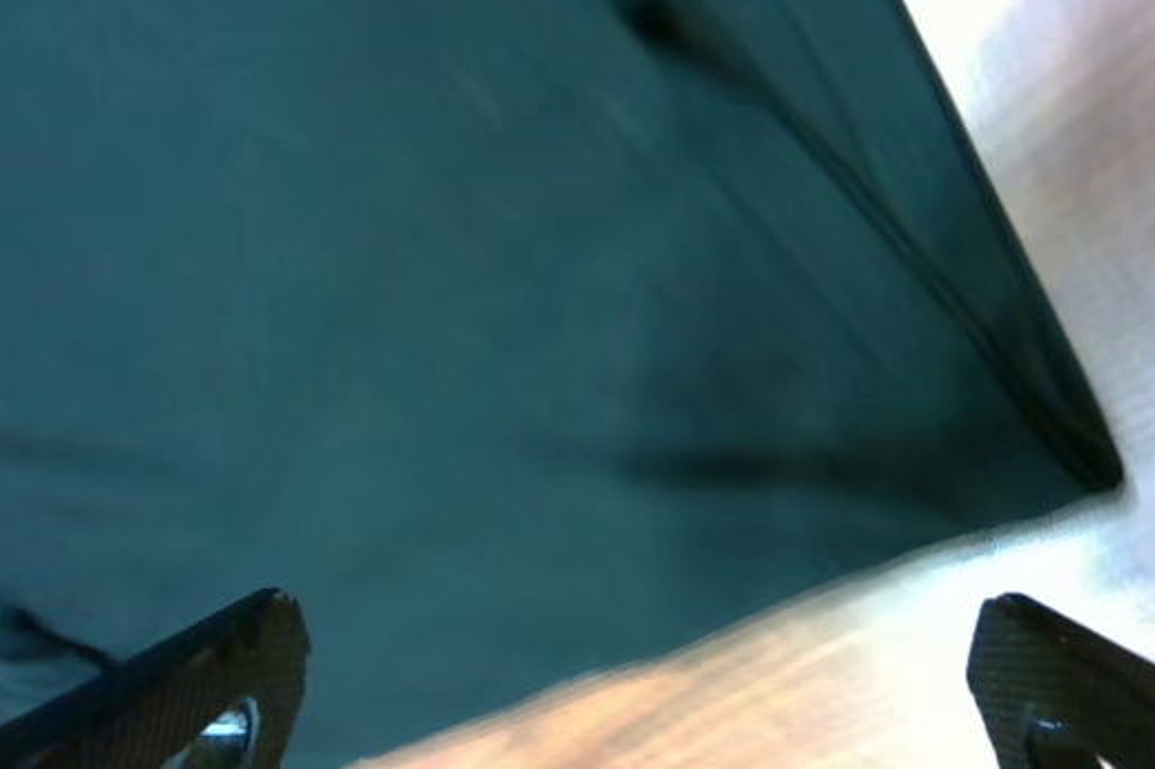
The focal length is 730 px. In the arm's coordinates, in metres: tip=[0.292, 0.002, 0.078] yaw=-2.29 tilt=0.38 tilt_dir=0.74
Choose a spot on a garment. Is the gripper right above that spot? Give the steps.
Garment: at (449, 335)
Spot straight below the gripper: (775, 384)
Offset right in the picture ≈ -0.091 m
Offset up in the picture ≈ 0.000 m
Picture right, in the arm's axes = (cos(yaw), sin(yaw)) = (cos(-2.29), sin(-2.29)) = (-0.659, -0.752)
Picture up, in the arm's axes = (-sin(yaw), cos(yaw)) = (0.752, -0.659)
Move = offset right × picture right + offset up × picture up = -0.091 × (-0.659, -0.752) + 0.000 × (0.752, -0.659) = (0.060, 0.068) m
Target = tip + move = (0.292, 0.002) + (0.060, 0.068) = (0.352, 0.070) m
Distance to move = √(0.060² + 0.068²) = 0.091 m
Lined up (within 0.02 m)? 0.091 ≥ 0.02, so no
